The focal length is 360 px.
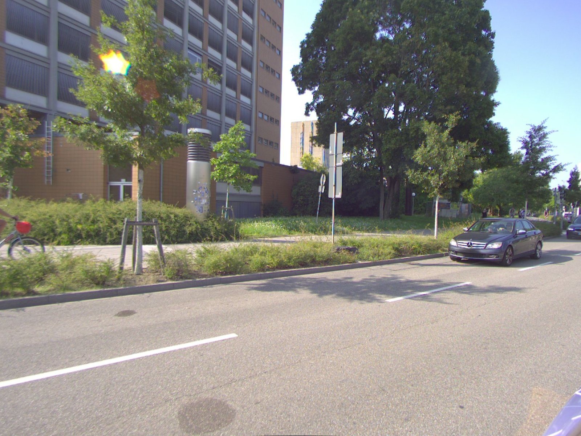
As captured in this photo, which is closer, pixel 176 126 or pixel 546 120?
pixel 176 126

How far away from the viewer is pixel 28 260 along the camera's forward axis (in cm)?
703

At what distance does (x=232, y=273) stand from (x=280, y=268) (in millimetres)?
1393

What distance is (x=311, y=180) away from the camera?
34545mm

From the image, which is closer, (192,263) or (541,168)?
(192,263)

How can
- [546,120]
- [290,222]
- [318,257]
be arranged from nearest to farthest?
[318,257] < [290,222] < [546,120]

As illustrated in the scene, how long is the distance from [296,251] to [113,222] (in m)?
7.06

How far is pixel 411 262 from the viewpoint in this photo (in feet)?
36.2

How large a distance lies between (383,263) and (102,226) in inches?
365

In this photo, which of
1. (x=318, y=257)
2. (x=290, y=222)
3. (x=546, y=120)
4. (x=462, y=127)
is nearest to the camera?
(x=318, y=257)

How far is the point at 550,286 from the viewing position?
295 inches

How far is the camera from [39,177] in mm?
22549

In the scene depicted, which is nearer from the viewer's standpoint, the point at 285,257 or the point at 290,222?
the point at 285,257

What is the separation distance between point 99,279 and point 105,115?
2.95 metres

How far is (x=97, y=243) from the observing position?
39.6 ft

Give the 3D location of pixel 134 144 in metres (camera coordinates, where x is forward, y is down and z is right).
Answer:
(7.65, -1.49, -3.28)

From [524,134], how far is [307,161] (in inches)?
1779

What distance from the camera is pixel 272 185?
103 feet

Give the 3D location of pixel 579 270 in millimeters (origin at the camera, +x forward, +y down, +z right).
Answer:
(9632, 1370, 7831)

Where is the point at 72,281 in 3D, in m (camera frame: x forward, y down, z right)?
(6.85, 1.14, -4.08)

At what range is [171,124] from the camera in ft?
25.4

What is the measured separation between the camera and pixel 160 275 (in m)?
7.29

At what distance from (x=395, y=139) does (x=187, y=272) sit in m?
17.9
